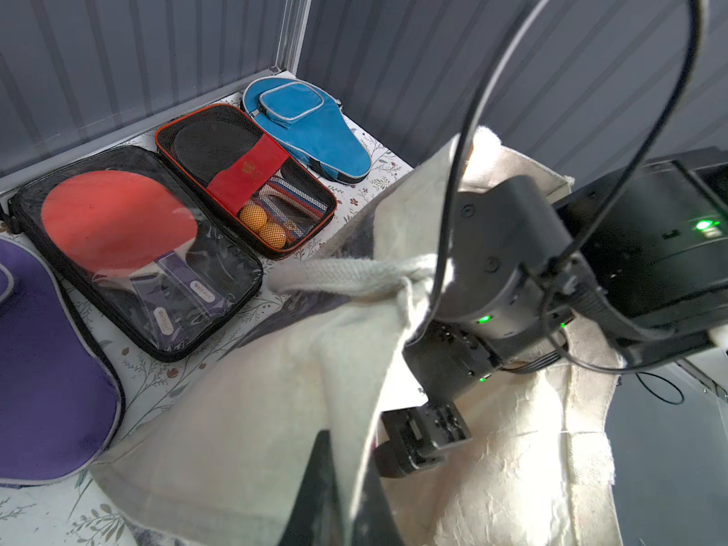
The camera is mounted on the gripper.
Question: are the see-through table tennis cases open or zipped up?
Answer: they look closed

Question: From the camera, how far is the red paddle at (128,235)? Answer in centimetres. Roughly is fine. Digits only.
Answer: 35

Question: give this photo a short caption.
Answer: a robot arm and a cream bag beside a row of ping pong paddle cases.

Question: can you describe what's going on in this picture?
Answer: a cream canvas bag with a rope handle sits in front of a black robot arm with small green lights. next to it, several table tennis cases and covers are laid out on a floral-patterned surface. grey ridged panels stand behind everything.

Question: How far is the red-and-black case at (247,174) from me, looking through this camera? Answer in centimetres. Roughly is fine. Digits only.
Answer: 46

